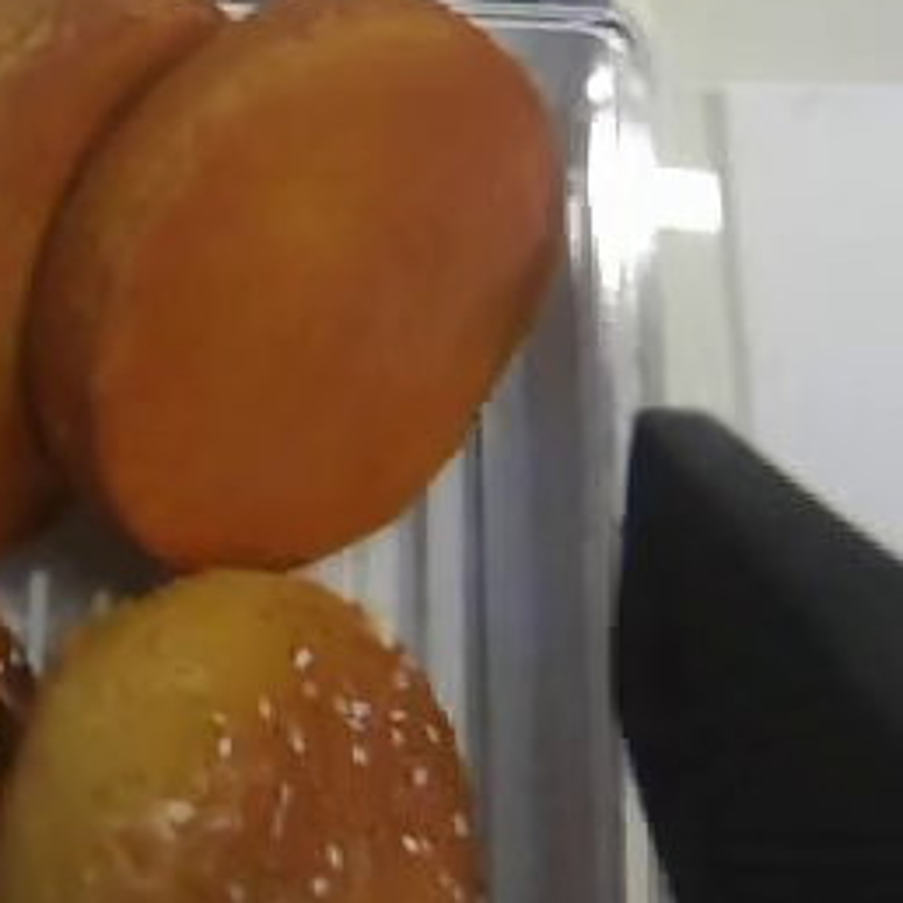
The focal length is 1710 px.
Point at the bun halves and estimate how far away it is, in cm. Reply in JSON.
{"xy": [299, 267], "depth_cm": 25.2}
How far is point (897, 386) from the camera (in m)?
0.320
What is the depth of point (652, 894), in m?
0.264
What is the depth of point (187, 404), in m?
0.248
